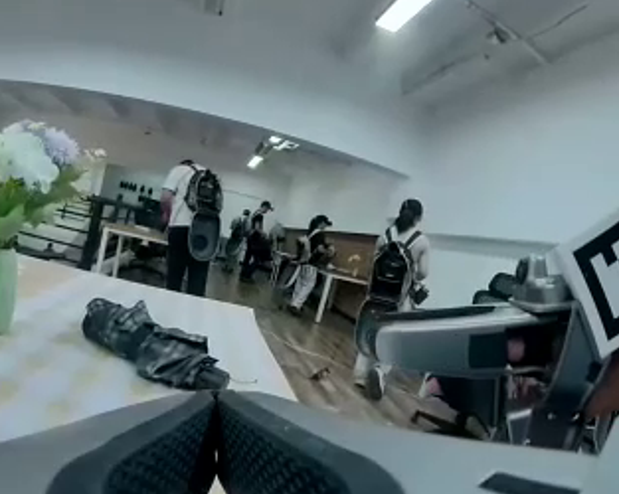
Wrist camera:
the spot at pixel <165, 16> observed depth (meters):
2.9
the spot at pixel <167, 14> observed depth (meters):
2.9
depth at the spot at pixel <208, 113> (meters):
3.3
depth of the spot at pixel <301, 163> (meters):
6.0
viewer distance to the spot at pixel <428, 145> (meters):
4.4
